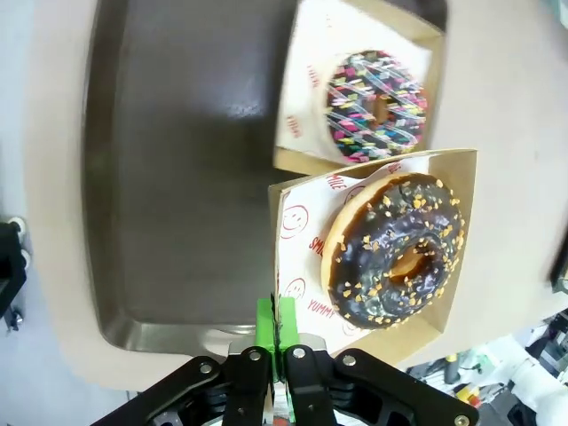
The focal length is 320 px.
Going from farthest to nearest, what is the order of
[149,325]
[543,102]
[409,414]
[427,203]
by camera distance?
[543,102]
[149,325]
[427,203]
[409,414]

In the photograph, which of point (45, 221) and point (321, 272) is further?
point (45, 221)

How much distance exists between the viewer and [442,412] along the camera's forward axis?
6.6 centimetres

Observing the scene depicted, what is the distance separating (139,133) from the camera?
22.8 cm

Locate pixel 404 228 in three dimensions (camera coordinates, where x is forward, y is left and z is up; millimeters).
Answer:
(142, -56, -5)

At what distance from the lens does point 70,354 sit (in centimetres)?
28.4

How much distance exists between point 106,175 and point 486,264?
0.479 metres

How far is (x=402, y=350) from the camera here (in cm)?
19.9

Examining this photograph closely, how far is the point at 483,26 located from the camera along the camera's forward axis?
0.267 metres

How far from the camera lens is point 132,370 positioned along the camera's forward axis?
0.306 metres

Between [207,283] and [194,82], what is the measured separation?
0.578 ft

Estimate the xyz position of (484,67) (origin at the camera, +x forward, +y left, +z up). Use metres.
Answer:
(0.285, -0.227, 0.169)

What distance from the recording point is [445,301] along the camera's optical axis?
7.84 inches

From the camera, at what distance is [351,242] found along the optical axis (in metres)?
0.141

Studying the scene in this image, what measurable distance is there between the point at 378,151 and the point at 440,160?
0.227 feet

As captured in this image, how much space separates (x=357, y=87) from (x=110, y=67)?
183 millimetres

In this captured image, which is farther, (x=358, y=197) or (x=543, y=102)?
(x=543, y=102)
